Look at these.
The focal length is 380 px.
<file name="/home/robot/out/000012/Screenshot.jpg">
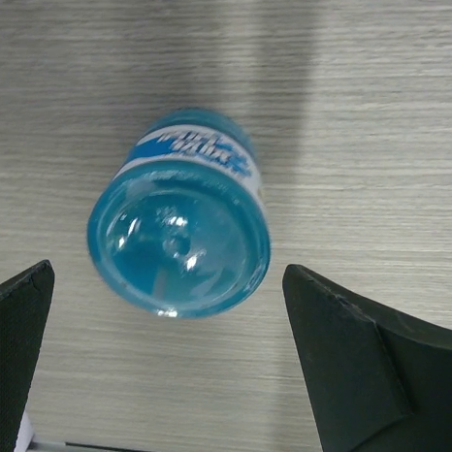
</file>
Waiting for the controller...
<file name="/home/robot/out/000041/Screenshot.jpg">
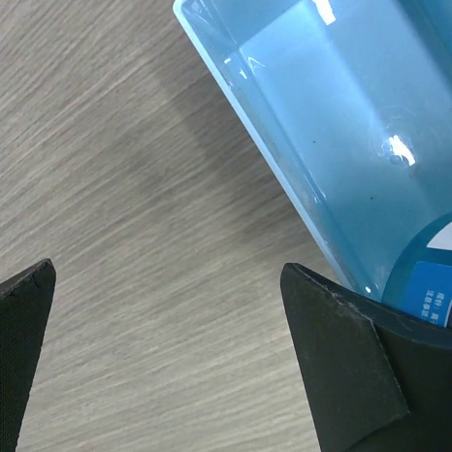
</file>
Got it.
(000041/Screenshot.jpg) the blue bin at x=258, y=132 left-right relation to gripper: right
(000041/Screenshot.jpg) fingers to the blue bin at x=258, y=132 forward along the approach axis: 6.5 cm
